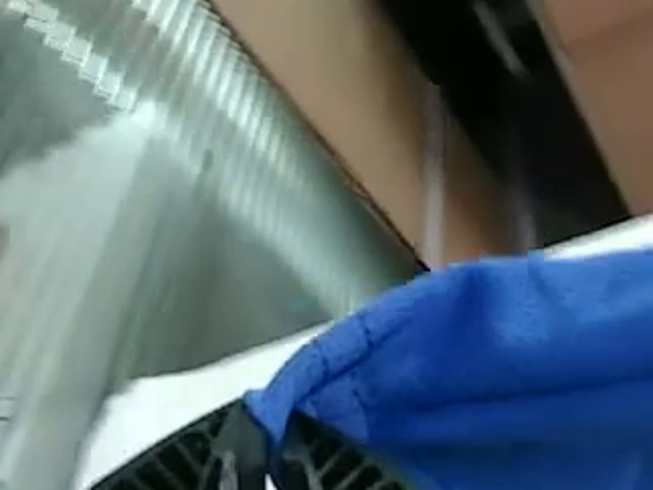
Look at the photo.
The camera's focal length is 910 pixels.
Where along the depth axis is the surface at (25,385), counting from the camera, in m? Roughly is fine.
0.80 metres

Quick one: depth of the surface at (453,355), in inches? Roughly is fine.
6 inches

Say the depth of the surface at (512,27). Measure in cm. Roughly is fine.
249 centimetres

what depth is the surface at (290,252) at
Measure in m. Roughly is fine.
1.31 metres

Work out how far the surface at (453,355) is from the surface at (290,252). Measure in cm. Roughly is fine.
115 centimetres

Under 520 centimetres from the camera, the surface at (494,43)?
yes

